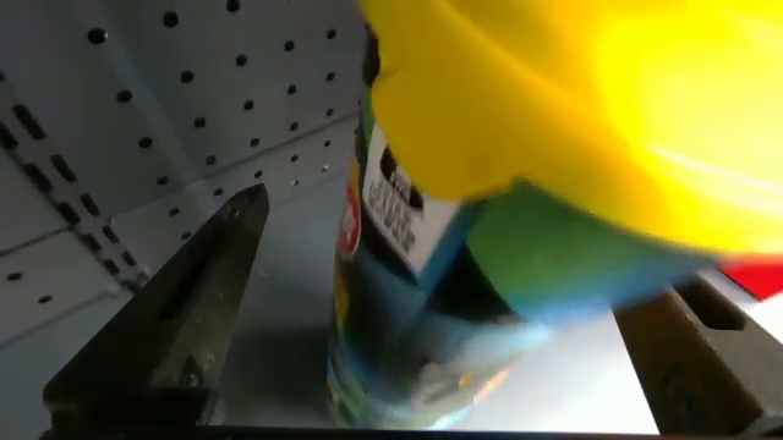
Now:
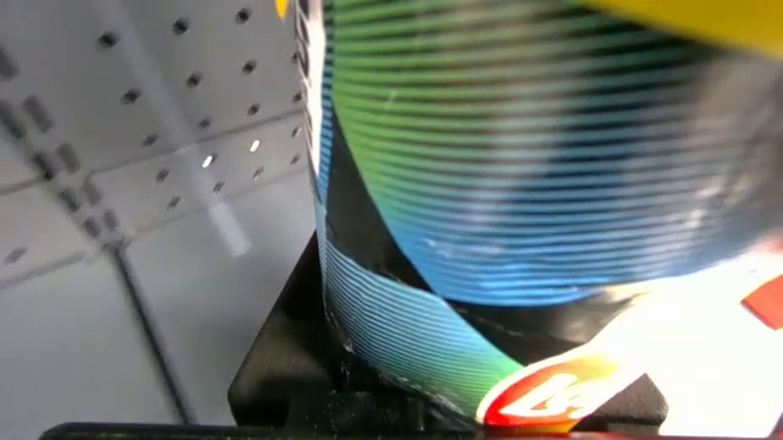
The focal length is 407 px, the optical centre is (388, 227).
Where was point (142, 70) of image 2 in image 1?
[153, 119]
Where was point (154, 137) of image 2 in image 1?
[165, 178]
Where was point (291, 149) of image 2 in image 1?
[293, 173]
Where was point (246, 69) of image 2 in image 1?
[246, 106]
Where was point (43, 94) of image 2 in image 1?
[65, 152]
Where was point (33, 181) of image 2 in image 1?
[59, 230]
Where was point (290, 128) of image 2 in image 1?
[290, 154]
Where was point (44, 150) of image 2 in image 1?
[67, 202]
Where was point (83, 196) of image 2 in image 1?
[104, 237]
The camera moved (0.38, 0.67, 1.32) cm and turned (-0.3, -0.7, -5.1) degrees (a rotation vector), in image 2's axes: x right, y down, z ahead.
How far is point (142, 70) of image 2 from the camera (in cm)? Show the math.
Same point in image 1: (153, 119)
Lens distortion: small
Without the rotation = (153, 119) rotated by (0.3, 0.7, 5.1) degrees = (170, 97)
Disparity in x = 170 − 142 = 28 px
Pixels from centre = 170 − 388 = -218 px
Depth = (focal length × move right − pixels from centre × move ahead) / disparity = (407 × 0.38 − (-218) × 1.32) / 28 = (154.66 − (-287.76)) / 28 = 442.42 / 28 = 15.8 cm
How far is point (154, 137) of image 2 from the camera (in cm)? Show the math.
Same point in image 1: (165, 178)
Lens distortion: small
Without the rotation = (165, 178) rotated by (0.3, 0.7, 5.1) degrees = (177, 157)
Disparity in x = 177 − 154 = 23 px
Pixels from centre = 177 − 388 = -211 px
Depth = (focal length × move right − pixels from centre × move ahead) / disparity = (407 × 0.38 − (-211) × 1.32) / 23 = (154.66 − (-278.52)) / 23 = 433.18 / 23 = 18.8 cm
